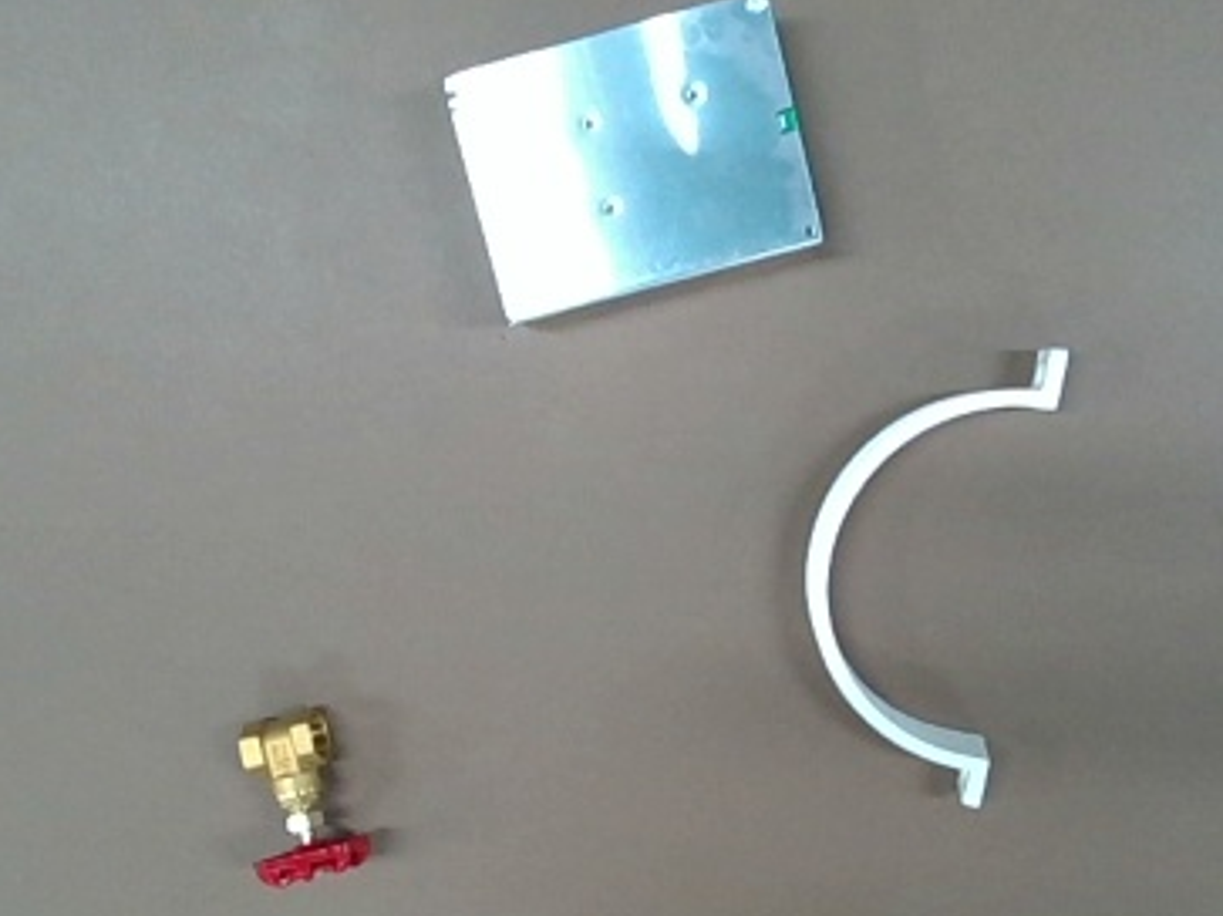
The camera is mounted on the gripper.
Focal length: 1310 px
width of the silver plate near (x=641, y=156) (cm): 13.2
